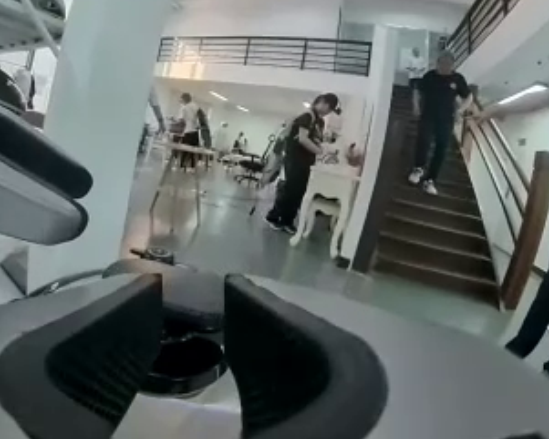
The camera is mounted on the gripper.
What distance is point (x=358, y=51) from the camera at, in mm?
5917 mm
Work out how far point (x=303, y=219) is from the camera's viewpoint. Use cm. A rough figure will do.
281 cm
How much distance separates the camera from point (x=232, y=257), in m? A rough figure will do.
2.28 m
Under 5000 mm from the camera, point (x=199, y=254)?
yes
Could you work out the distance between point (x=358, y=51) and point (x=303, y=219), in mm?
5281 mm
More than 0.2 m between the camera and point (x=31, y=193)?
no
